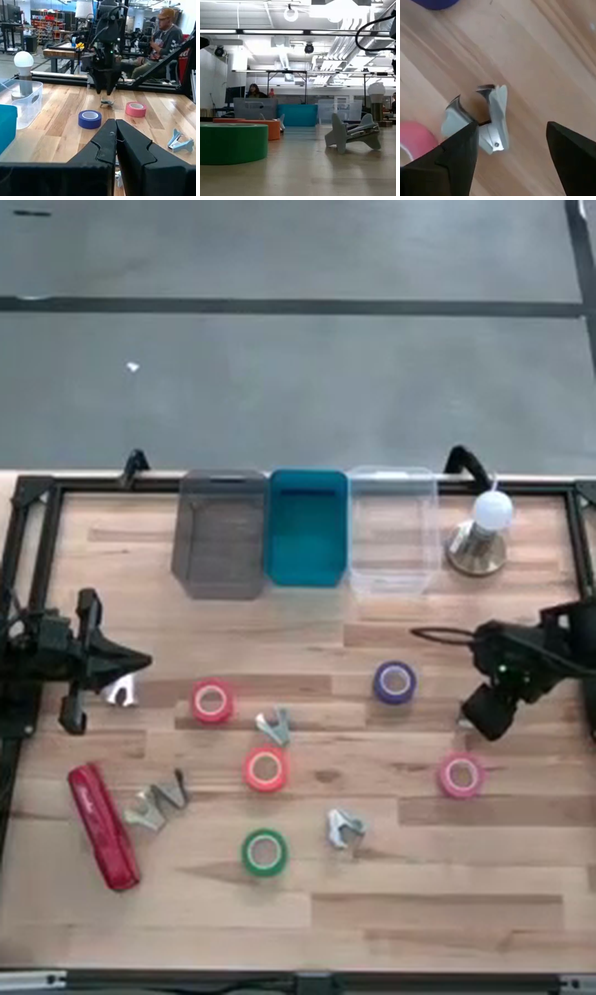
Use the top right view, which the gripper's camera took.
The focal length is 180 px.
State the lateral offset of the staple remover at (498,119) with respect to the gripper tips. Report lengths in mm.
Maybe 11 millimetres to the left.

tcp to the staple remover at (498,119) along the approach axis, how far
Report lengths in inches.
0.8 inches forward.

